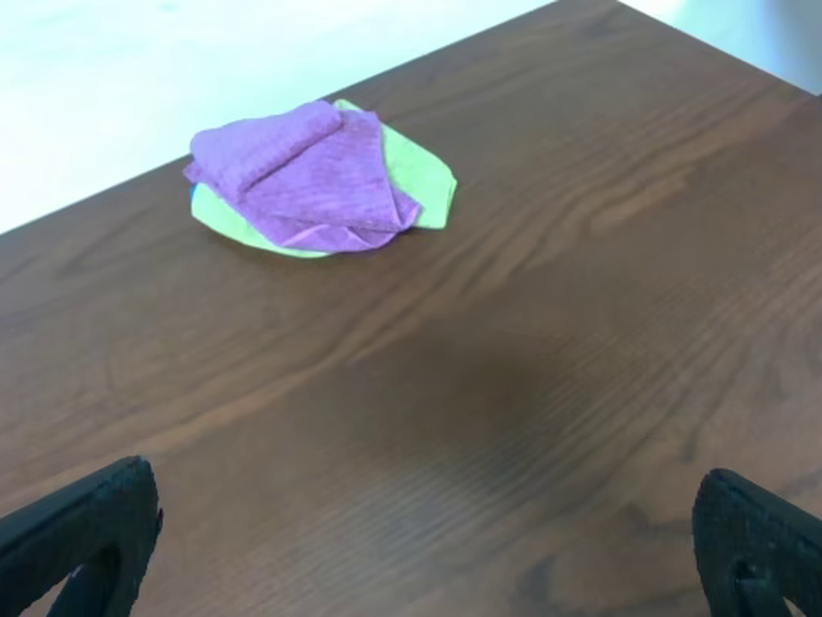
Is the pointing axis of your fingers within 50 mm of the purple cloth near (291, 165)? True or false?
False
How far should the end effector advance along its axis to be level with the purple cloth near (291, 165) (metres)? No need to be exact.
Roughly 0.39 m ahead of the tips.
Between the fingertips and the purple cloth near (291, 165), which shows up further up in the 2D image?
In the 2D image, the purple cloth near (291, 165) appears further up.
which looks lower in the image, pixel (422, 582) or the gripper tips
Pixel (422, 582) is lower in the image.
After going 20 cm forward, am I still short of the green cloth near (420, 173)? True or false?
True
